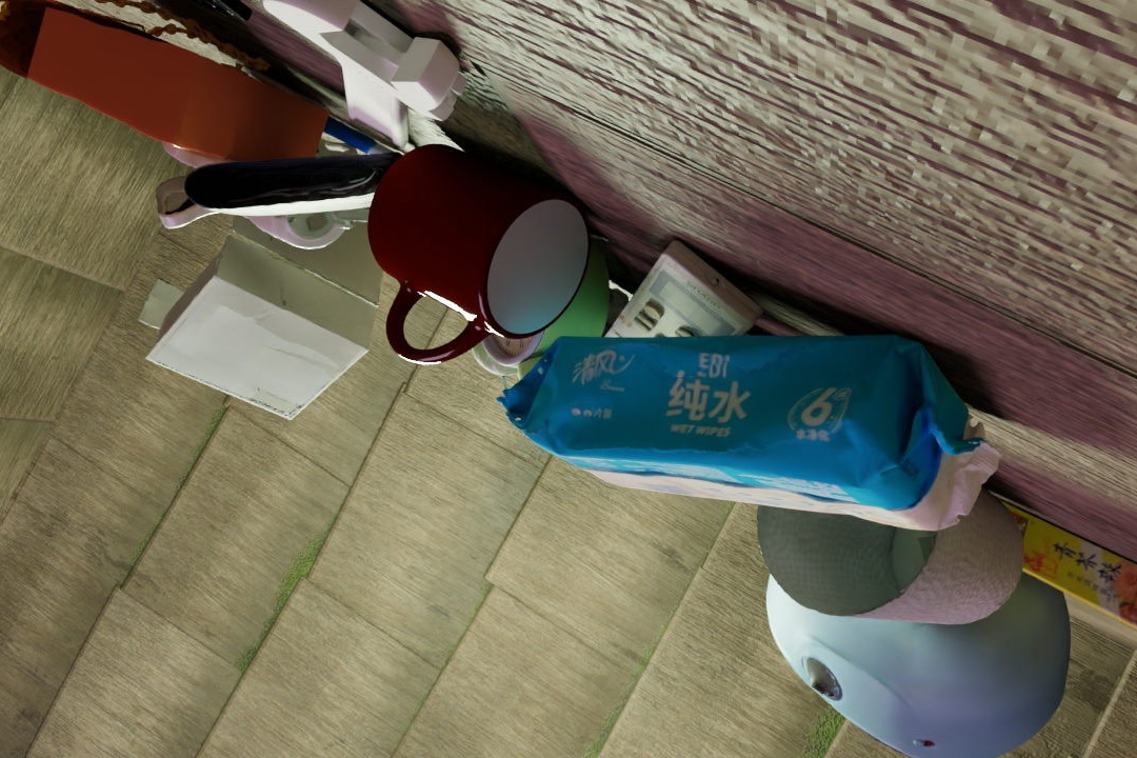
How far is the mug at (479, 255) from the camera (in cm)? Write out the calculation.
Opposite edges: (369, 246), (590, 246)
Real size ≈ 10.7 cm
Size in the image = 590 - 369 = 221 px
Focal length ≈ 970 px
Depth = focal length * real size / size in the image = 970 * 10.7 / 221 = 47.0 cm
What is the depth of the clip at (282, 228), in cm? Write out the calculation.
Opposite edges: (171, 158), (361, 151)
Real size ≈ 13.0 cm
Size in the image = sqrt((361 - 171)^2 + (158 - 151)^2) = 190 px
Depth = focal length * real size / size in the image = 970 * 13.0 / 190 = 66.4 cm
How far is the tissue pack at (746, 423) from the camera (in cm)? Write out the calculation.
Opposite edges: (504, 391), (998, 461)
Real size ≈ 22.8 cm
Size in the image = sqrt((998 - 504)^2 + (461 - 391)^2) = 499 px
Depth = focal length * real size / size in the image = 970 * 22.8 / 499 = 44.3 cm
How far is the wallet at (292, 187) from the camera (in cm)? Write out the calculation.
Opposite edges: (184, 190), (382, 179)
Real size ≈ 11.3 cm
Size in the image = sqrt((382 - 184)^2 + (190 - 179)^2) = 198 px
Depth = focal length * real size / size in the image = 970 * 11.3 / 198 = 55.4 cm
